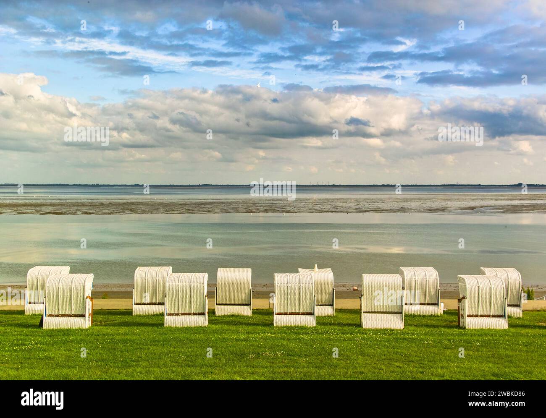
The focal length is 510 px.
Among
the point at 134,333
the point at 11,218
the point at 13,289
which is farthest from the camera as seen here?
the point at 11,218

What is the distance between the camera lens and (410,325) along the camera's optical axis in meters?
16.3

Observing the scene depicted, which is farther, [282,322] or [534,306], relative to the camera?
[534,306]

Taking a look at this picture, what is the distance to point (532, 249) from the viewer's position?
43.6 metres

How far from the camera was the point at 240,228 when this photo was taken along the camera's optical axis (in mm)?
61125

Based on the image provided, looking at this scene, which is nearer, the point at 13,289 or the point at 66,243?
the point at 13,289

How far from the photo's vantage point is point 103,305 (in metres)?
20.4

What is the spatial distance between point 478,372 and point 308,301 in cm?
601

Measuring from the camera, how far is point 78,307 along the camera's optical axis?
50.2 feet

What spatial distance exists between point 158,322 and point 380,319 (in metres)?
6.95

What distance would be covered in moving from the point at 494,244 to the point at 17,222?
191 ft

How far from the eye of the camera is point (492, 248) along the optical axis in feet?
143

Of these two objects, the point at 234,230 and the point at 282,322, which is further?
the point at 234,230

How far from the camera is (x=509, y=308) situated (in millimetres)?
17578

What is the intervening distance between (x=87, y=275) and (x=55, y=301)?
1150 mm

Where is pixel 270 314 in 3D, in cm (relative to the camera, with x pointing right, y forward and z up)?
(-8, 1847, -380)

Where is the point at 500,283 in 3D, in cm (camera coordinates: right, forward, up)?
(699, 1568, -230)

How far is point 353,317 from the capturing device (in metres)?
17.7

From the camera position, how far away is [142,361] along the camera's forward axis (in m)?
11.5

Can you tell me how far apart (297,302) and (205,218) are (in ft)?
197

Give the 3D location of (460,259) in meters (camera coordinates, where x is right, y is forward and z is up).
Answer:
(13.82, 37.59, -3.72)

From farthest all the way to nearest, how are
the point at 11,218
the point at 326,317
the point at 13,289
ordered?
the point at 11,218 > the point at 13,289 > the point at 326,317

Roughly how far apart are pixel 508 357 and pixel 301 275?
20.9 ft
